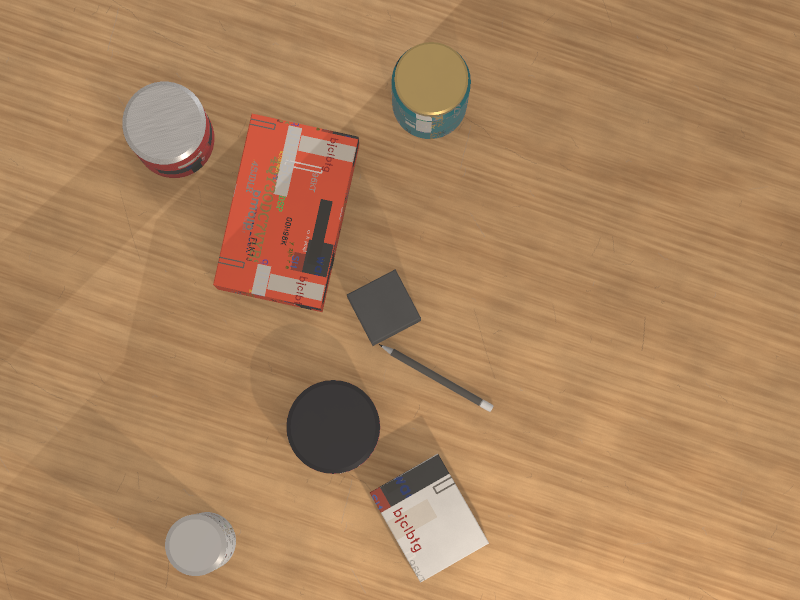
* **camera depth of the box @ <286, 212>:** 2.22 meters.
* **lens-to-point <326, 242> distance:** 2.22 meters.
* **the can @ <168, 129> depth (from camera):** 2.18 meters.
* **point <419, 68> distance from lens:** 2.15 meters.
